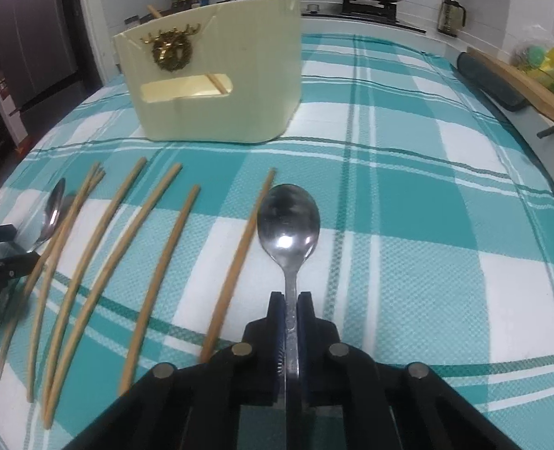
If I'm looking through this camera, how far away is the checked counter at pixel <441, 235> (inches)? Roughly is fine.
6 inches.
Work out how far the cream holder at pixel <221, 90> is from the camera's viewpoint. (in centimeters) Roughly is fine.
18 centimeters.
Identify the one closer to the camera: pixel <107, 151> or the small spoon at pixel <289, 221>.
The small spoon at pixel <289, 221>.
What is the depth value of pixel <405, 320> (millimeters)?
111 millimeters.
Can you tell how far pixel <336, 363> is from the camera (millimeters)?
68 millimeters.
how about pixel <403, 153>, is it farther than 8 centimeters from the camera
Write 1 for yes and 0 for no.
1
